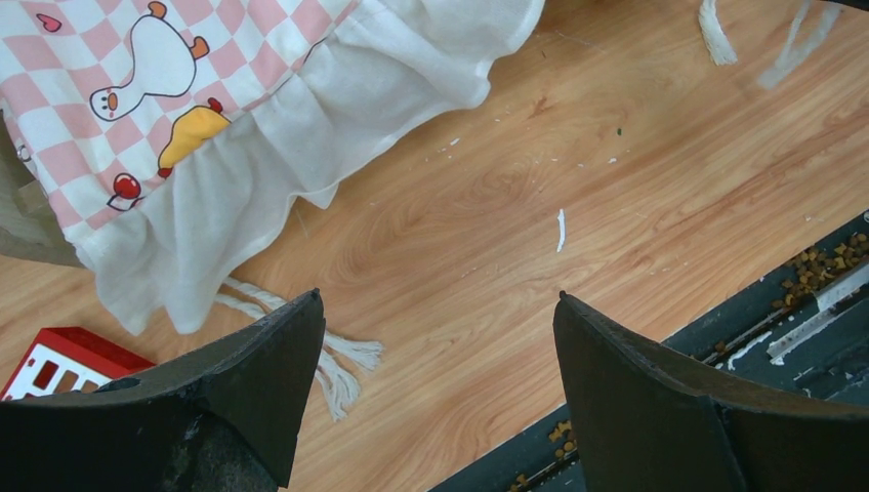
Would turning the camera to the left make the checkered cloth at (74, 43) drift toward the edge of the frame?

no

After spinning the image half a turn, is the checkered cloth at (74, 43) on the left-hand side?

no

